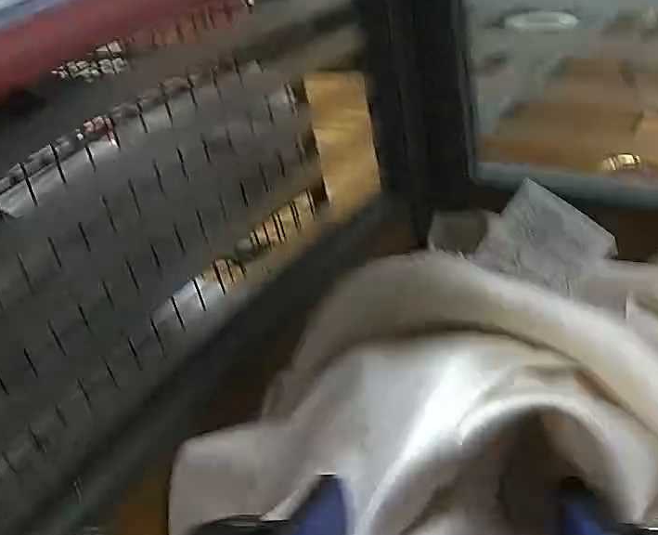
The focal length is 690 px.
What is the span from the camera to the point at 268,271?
22.9 cm

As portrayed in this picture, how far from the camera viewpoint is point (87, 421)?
0.620ft

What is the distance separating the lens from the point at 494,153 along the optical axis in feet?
0.90

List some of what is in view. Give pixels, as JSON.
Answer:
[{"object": "wire-mesh rack", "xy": [32, 260]}, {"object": "wooden tabletop", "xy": [340, 139]}, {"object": "cream garment", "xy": [508, 352]}, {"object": "white care tag", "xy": [543, 239]}]

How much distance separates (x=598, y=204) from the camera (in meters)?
0.26

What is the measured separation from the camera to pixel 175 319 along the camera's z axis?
8.20 inches

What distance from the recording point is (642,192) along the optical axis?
249mm

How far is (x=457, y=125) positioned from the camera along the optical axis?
26.3cm

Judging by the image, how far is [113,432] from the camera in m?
0.19
